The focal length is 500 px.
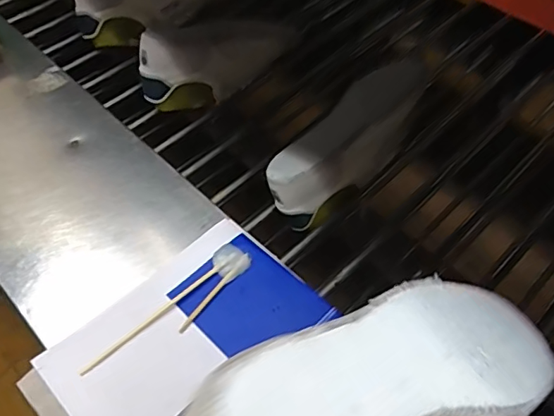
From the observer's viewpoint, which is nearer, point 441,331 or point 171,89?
point 441,331

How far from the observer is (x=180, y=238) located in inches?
22.69

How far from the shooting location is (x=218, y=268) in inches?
21.30

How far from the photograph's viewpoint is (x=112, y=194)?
24.41 inches

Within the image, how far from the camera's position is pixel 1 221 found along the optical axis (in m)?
0.60

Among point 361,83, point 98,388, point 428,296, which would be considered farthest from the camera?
point 361,83

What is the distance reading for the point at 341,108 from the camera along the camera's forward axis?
63.5 centimetres

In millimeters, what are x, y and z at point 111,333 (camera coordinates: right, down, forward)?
(-163, 124, 494)

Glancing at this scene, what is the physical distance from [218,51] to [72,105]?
0.724 ft

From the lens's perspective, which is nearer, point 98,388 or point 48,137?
point 98,388

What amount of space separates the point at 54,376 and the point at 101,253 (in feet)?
0.48

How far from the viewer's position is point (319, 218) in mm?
638

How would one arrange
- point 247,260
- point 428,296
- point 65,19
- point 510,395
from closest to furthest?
point 510,395 < point 428,296 < point 247,260 < point 65,19

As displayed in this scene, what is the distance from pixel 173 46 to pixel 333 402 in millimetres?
561

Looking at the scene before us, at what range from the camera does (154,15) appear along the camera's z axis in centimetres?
84.0

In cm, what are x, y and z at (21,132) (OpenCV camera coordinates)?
(-34.6, -10.2, 68.0)

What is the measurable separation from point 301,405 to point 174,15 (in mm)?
782

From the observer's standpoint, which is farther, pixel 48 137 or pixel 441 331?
pixel 48 137

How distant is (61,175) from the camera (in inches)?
25.21

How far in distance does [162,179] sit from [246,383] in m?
0.45

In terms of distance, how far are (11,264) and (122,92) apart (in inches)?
13.76

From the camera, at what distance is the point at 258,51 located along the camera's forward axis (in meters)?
0.75

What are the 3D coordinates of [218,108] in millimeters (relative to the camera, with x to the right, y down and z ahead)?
(-90, -154, 780)
